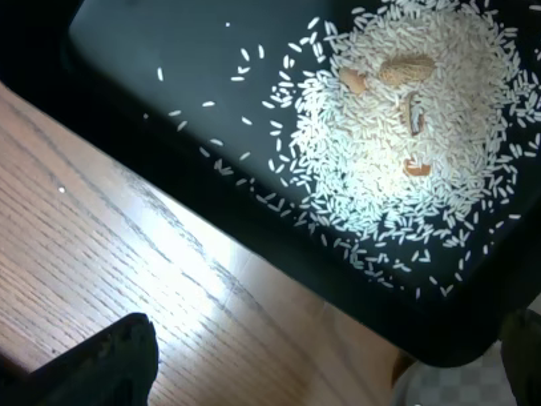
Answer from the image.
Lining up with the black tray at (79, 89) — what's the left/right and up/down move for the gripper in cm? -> 12.3 left / 1.9 up
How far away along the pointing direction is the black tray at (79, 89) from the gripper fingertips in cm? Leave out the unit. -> 14.1
